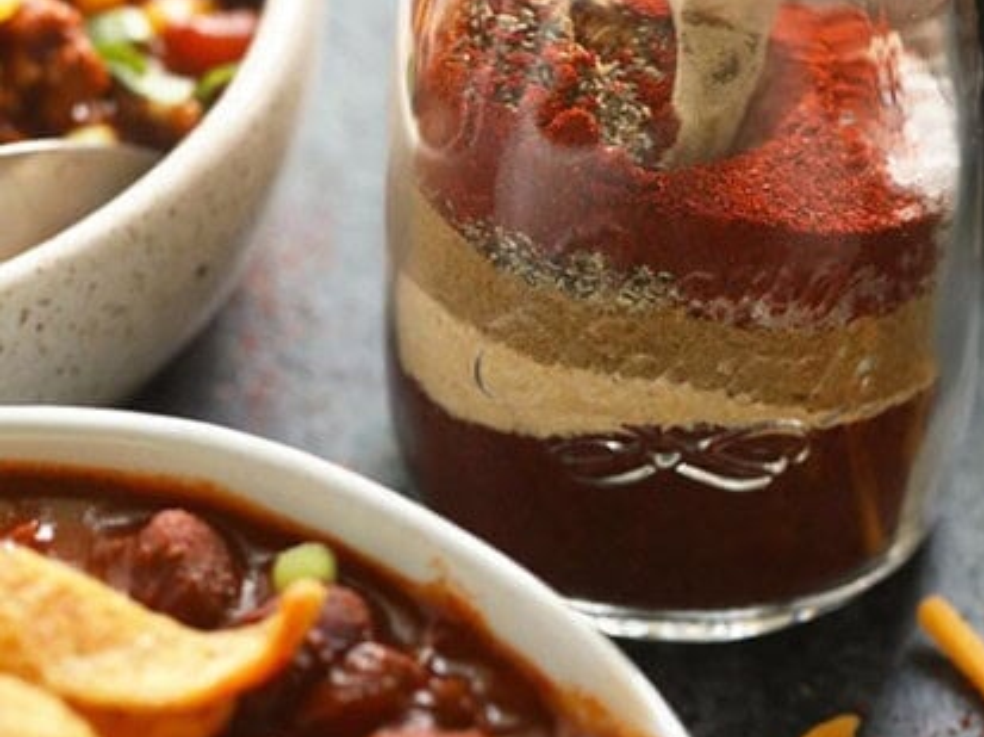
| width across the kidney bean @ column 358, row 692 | 1 cm |
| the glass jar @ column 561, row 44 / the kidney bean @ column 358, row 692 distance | 8 cm |
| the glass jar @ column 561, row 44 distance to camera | 55 cm |
